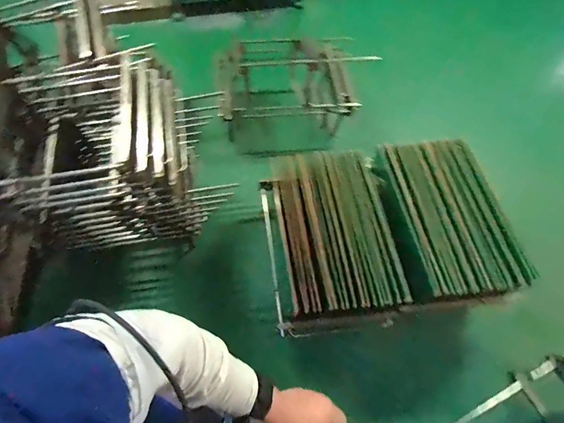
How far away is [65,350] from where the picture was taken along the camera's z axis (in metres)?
0.237

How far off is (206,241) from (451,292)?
108.0 centimetres

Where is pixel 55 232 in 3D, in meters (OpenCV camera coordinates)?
(-0.789, 0.074, 1.099)

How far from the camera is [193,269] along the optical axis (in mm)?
1686

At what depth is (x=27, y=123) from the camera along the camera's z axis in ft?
3.887

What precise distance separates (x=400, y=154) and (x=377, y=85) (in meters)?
0.900

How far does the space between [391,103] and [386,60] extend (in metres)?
0.267

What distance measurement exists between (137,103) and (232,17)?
4.682ft

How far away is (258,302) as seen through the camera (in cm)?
159.8

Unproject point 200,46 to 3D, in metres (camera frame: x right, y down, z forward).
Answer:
(-0.545, -1.092, 2.131)

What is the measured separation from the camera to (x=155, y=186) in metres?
1.001

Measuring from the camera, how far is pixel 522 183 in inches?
79.13

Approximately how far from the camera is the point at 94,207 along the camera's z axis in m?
1.041

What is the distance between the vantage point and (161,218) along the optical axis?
122.2 centimetres

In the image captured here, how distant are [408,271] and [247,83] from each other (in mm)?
1136

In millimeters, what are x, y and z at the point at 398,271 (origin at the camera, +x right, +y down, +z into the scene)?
(363, 189, 1139)

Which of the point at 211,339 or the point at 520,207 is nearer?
the point at 211,339

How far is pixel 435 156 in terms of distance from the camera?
4.470 ft

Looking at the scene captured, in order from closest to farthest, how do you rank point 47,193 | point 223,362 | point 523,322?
point 223,362
point 47,193
point 523,322

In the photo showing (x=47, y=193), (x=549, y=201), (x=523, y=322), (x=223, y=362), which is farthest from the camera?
(x=549, y=201)

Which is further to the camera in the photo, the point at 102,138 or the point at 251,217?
the point at 251,217

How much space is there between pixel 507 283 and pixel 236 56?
4.671ft
